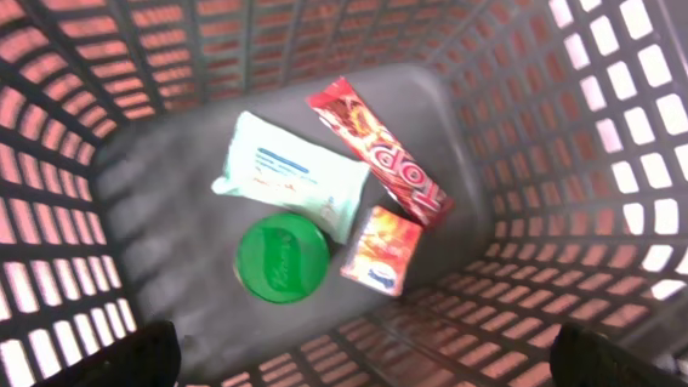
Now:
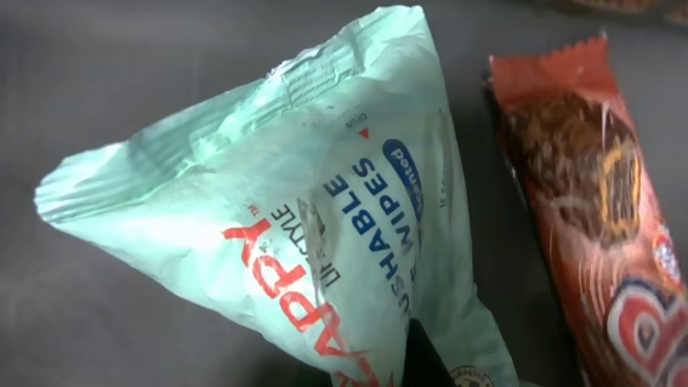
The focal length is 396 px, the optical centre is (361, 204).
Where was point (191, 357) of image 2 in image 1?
[253, 206]
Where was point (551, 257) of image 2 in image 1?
[349, 147]
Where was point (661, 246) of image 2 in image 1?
[383, 132]
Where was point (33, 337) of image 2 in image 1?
[213, 211]
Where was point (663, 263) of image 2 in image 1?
[385, 137]
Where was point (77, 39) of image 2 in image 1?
[195, 134]
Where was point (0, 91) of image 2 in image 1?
[183, 153]
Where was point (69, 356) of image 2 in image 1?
[223, 213]
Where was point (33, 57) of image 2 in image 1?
[187, 142]
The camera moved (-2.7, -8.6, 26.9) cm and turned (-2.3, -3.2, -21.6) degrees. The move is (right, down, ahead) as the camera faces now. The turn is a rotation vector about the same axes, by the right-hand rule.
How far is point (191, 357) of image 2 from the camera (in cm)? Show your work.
In image 1: (253, 206)
Lens distortion: small
Without the rotation = (253, 206) rotated by (2.3, 3.2, 21.6) degrees = (285, 155)
Parallax in y = 155 - 357 = -202 px
Pixels from centre = 155 - 204 = -49 px
Depth = (focal length * move down - pixels from centre * move ahead) / parallax = (396 * (-8.6) - (-49) * 26.9) / (-202) = (-3405.6 - (-1318.1)) / (-202) = -2087.5 / (-202) = 10.3 cm
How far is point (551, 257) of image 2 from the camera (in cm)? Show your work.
In image 1: (349, 147)
Lens distortion: small
Without the rotation = (349, 147) rotated by (2.3, 3.2, 21.6) degrees = (396, 135)
Parallax in x = 396 - 551 = -155 px
Pixels from centre = 396 - 361 = 35 px
Depth = (focal length * move right - pixels from centre * move ahead) / parallax = (396 * (-2.7) - 35 * 26.9) / (-155) = (-1069.2 - 941.5) / (-155) = -2010.7 / (-155) = 13.0 cm
